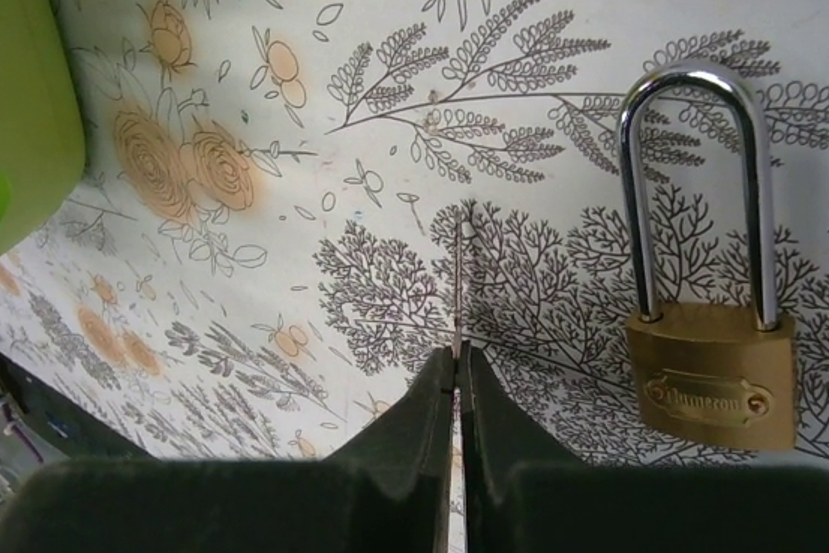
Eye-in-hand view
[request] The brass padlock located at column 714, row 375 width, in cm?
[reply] Best guess: 2.3 cm.
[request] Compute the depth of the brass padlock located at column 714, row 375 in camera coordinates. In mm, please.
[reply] About 108 mm.
